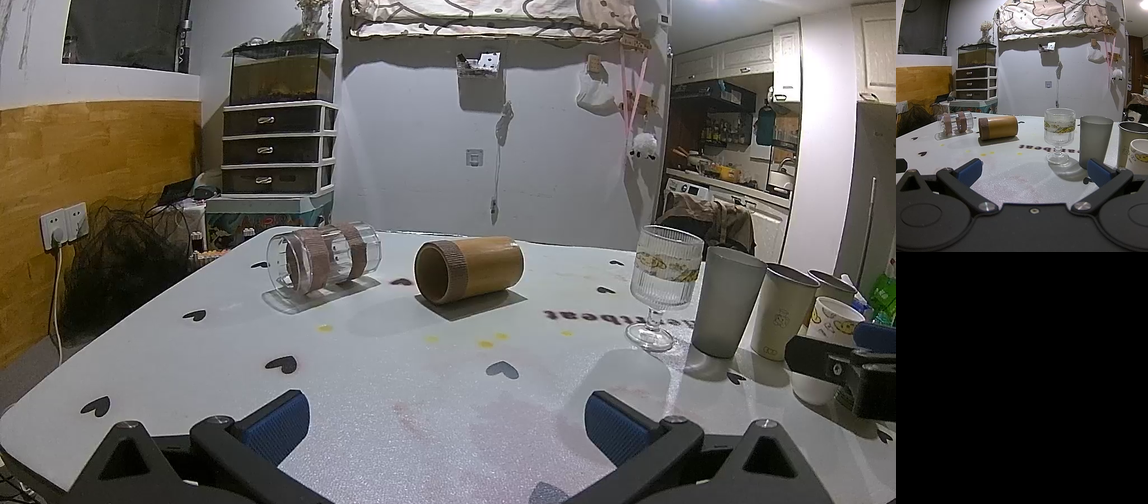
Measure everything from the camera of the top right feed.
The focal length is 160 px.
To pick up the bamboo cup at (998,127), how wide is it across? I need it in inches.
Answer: 2.8 inches
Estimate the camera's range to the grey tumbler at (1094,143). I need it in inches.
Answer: 12.8 inches
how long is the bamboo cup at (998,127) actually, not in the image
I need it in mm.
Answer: 125 millimeters
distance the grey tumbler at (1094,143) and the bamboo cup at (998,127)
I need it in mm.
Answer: 295 millimeters
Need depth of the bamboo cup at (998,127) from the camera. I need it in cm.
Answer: 49.6 centimeters
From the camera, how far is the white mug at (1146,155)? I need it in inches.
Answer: 7.7 inches
